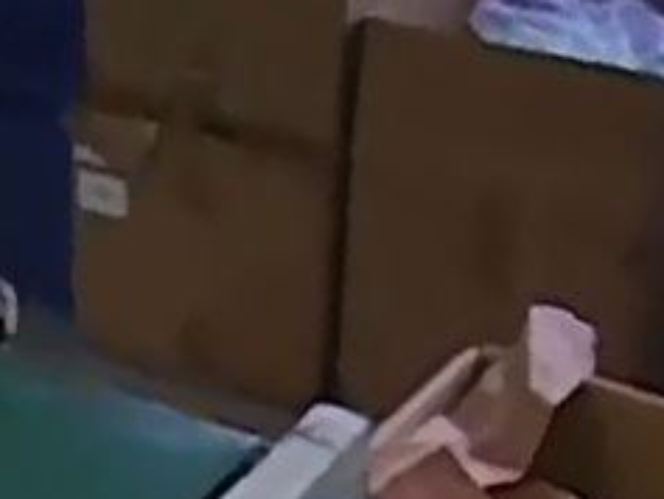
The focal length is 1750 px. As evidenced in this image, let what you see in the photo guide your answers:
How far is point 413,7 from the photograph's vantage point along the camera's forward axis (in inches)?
78.34

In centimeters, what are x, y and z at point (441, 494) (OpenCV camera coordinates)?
(8.0, 18.2, 131.5)

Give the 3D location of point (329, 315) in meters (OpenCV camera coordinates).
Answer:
(-0.004, 0.081, 2.170)

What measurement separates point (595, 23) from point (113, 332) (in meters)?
0.693

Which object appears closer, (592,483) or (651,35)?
(592,483)

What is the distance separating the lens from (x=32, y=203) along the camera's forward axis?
210.3cm

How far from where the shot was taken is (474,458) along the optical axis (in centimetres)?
152.7

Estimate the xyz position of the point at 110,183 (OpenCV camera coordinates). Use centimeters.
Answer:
(-26.4, -7.9, 208.2)

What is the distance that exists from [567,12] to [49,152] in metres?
0.623

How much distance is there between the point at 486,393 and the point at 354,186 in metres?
0.567

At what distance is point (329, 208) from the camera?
208.1cm

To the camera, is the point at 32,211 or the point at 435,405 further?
the point at 32,211

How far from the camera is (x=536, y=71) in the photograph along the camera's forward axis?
1.697 meters

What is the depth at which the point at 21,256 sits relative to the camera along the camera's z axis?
7.019ft

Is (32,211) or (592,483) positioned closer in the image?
(592,483)

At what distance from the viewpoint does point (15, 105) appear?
2.036 m

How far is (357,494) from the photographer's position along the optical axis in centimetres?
112.3

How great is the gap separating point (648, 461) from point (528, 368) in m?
0.129

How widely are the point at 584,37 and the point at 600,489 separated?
679 millimetres

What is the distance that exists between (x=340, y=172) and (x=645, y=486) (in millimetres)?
650

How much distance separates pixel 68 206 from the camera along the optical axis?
6.893 ft
